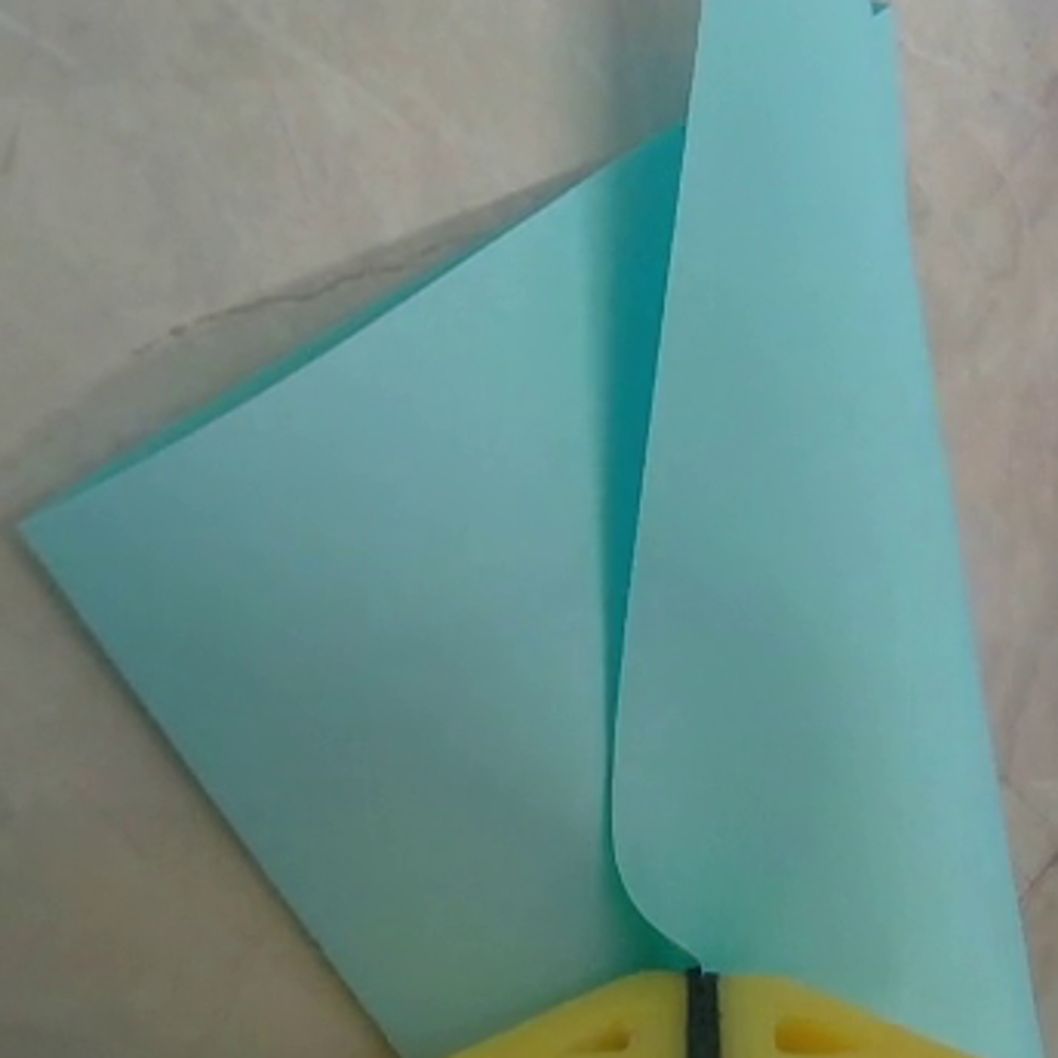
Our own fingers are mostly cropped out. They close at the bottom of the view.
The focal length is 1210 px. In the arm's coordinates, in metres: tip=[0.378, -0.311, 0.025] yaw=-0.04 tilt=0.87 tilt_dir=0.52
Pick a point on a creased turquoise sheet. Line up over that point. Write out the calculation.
Creased turquoise sheet: pixel (539, 613)
Where the gripper would land: (662, 1025)
Error right in the picture ≈ -0.013 m
Error up in the picture ≈ 0.033 m
Picture right, in the arm's axes = (cos(yaw), sin(yaw)) = (cos(-0.04), sin(-0.04)) = (0.999, -0.040)
Picture up, in the arm's axes = (-sin(yaw), cos(yaw)) = (0.040, 0.999)
Move = error right · picture right + error up · picture up = -0.013 · (0.999, -0.040) + 0.033 · (0.040, 0.999) = (-0.012, 0.033) m
New position = tip + move = (0.378, -0.311) + (-0.012, 0.033) = (0.366, -0.278) m
Distance to move = √((-0.012)² + 0.033²) = 0.035 m
Lined up before moving (within 0.02 m)? 0.035 ≥ 0.02, so no
